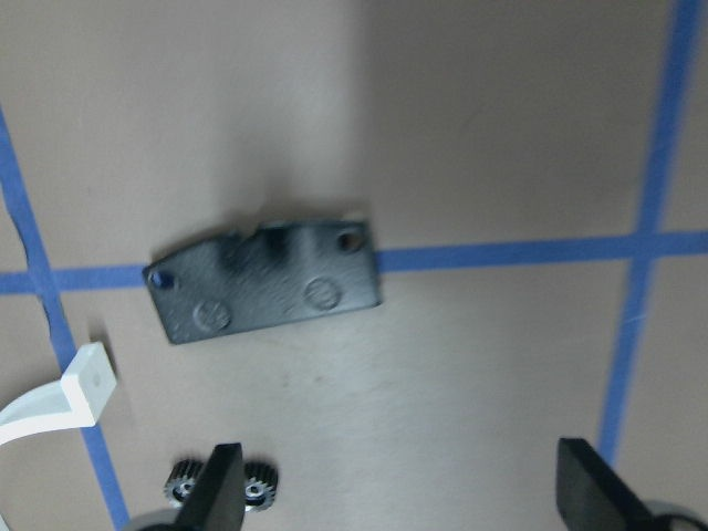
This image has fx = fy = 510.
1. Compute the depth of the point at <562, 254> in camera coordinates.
Close to 22.3 cm.
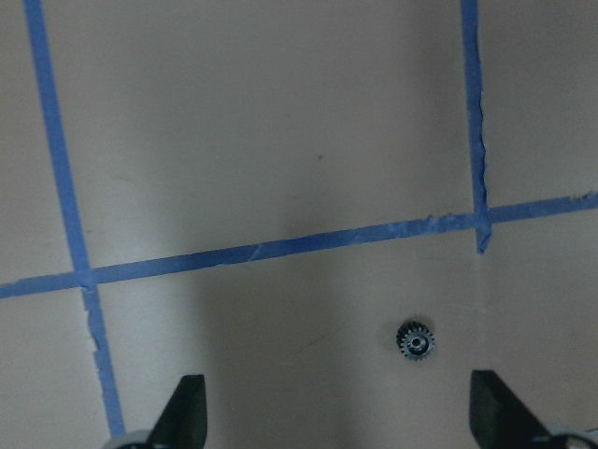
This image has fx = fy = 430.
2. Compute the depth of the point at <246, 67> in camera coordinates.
Close to 24.9 cm.
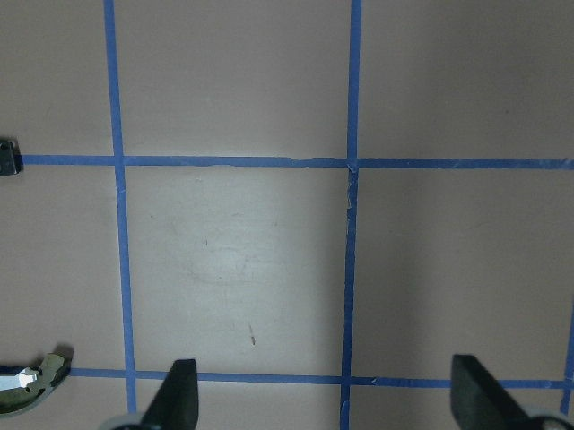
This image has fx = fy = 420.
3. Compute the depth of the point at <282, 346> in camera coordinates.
Close to 45.9 cm.
